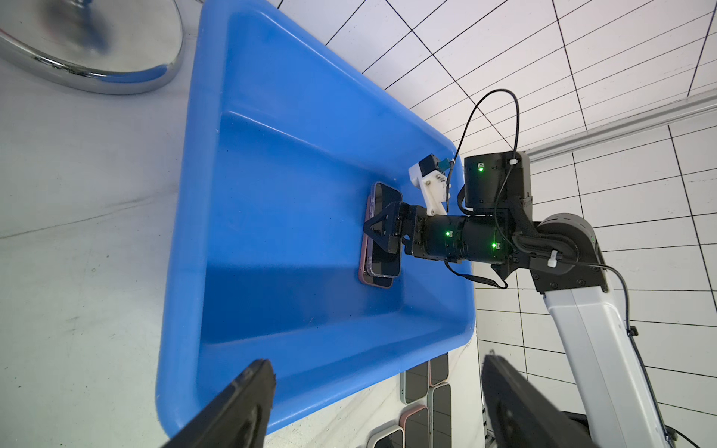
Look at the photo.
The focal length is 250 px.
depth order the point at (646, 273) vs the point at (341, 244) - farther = The point at (646, 273).
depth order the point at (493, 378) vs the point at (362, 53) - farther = The point at (362, 53).
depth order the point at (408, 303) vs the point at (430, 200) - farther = The point at (408, 303).
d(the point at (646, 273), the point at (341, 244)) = 645 mm.
